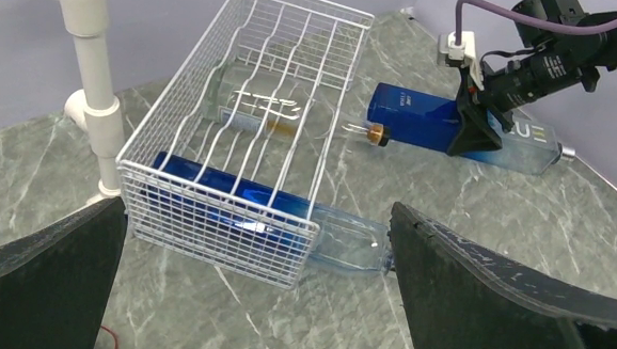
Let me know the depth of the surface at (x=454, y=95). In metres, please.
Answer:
0.817 metres
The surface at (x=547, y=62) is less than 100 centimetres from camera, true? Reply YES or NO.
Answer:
YES
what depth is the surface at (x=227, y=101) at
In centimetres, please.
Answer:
59.4 centimetres
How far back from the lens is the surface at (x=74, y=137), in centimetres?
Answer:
60.4 centimetres
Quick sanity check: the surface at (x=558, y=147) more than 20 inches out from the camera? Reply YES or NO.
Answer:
YES
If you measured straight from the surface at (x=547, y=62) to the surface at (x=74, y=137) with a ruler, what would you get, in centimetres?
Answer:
61.1 centimetres
